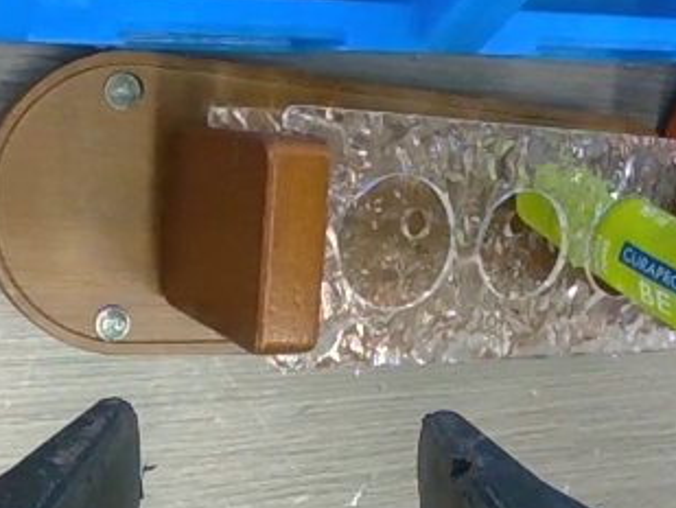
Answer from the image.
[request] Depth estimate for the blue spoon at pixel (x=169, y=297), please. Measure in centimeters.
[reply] blue spoon not found
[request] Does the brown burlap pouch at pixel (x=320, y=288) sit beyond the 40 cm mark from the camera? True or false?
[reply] no brown burlap pouch in this image
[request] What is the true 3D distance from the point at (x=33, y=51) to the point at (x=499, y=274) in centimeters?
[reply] 16.9
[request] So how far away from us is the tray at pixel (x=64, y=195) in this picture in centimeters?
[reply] 29.8
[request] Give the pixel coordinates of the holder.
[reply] (x=414, y=239)
